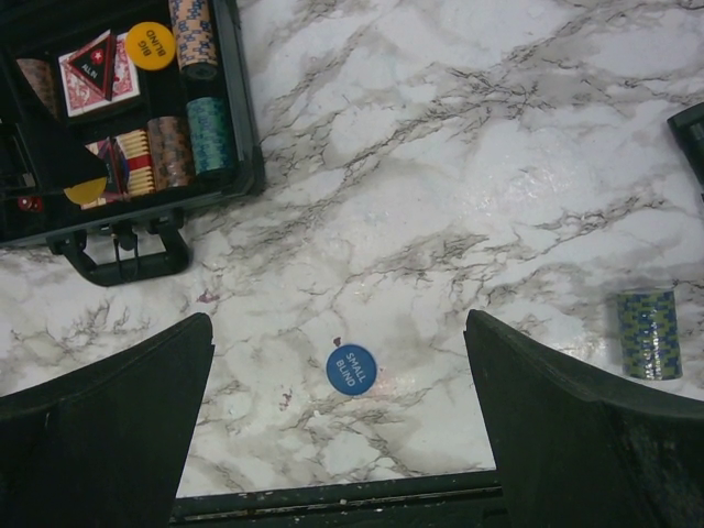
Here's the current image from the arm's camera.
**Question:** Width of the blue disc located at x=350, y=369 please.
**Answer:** 4.9cm.

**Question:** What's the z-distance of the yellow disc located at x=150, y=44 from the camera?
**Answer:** 43.1cm.

